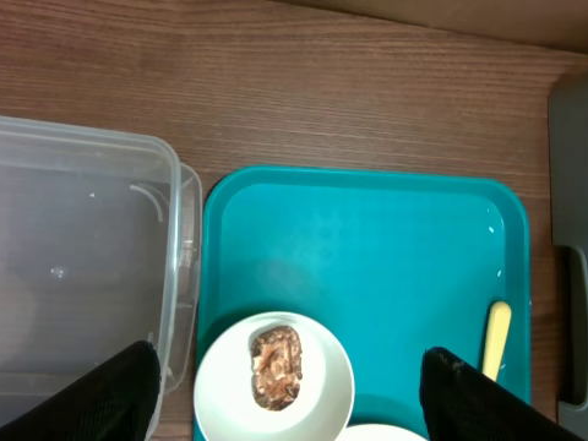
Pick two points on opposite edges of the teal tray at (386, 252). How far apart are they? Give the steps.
True span: about 30.1 cm
Edge pixels: (202, 291), (530, 311)
Span in the image = sqrt((530 - 202)^2 + (311 - 291)^2) = 329 px
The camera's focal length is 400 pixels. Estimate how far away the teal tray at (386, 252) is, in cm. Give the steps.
Depth = focal length * true span / span in the image = 400 * 30.1 / 329 = 36.6 cm
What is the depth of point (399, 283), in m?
0.364
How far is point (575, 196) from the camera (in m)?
0.375
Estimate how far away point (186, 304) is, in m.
0.327
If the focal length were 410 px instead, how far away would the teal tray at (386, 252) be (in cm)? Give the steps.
Depth = focal length * true span / span in the image = 410 * 30.1 / 329 = 37.5 cm
